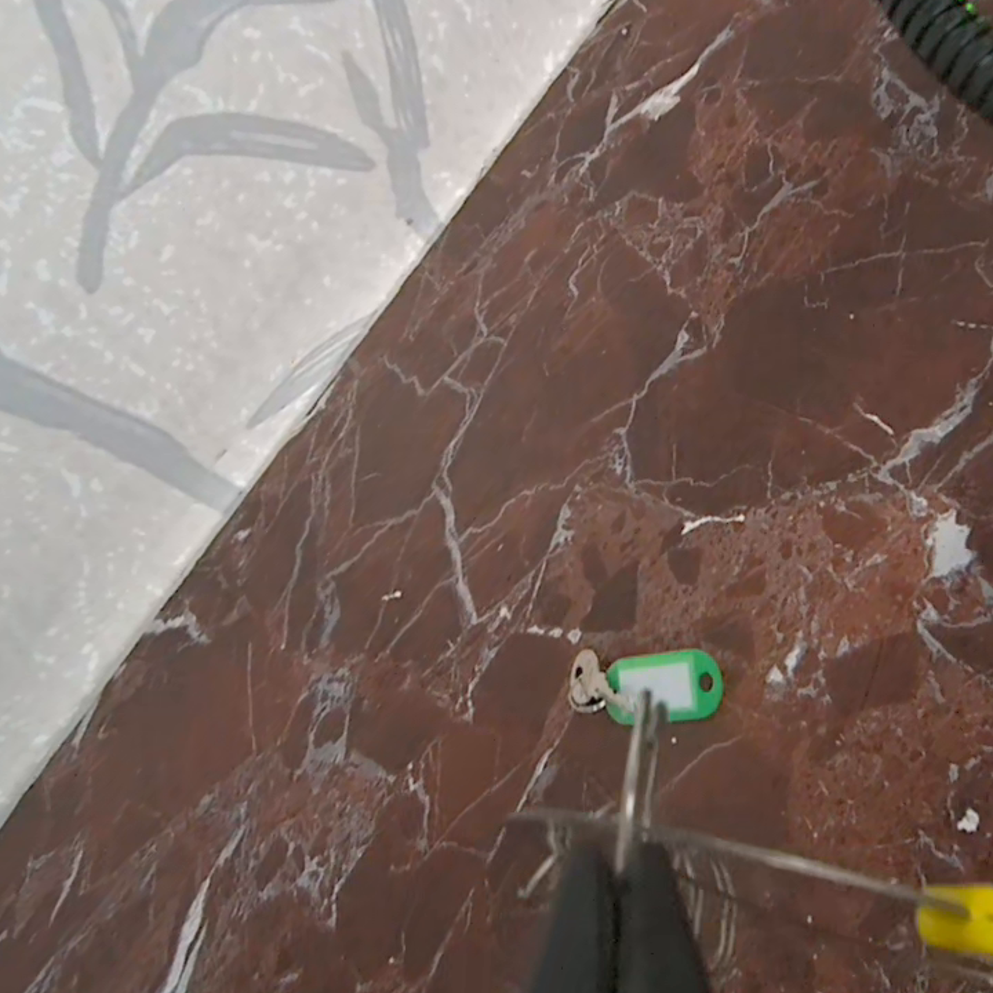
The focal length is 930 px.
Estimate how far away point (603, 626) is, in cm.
36.5
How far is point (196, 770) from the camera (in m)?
0.456
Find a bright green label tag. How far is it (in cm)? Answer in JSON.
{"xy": [686, 684], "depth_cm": 32.7}
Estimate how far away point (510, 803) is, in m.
0.351
